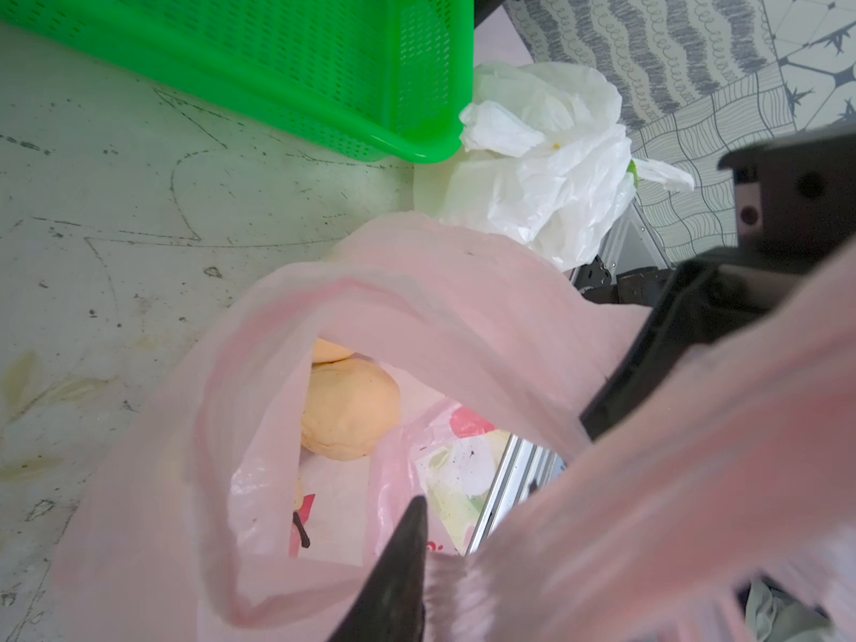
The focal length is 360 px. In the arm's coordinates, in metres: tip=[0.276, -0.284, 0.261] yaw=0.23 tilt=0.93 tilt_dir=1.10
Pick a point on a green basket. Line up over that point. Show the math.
Green basket: at (354, 74)
Going straight down, the gripper lands at: (481, 516)
Offset right in the picture ≈ 0.039 m, after correcting for the viewing angle (in raw pixels, the point is left of the landing spot)
Offset up in the picture ≈ 0.311 m
Picture right, in the arm's axes = (cos(yaw), sin(yaw)) = (cos(0.23), sin(0.23)) = (0.974, 0.228)
Picture up, in the arm's axes = (-sin(yaw), cos(yaw)) = (-0.228, 0.974)
Move = offset right × picture right + offset up × picture up = 0.039 × (0.974, 0.228) + 0.311 × (-0.228, 0.974) = (-0.033, 0.312) m
Target = tip + move = (0.276, -0.284) + (-0.033, 0.312) = (0.243, 0.028) m
Length of the move = √((-0.033)² + 0.312²) = 0.314 m
Already lined up (within 0.02 m)? 0.314 ≥ 0.02, so no
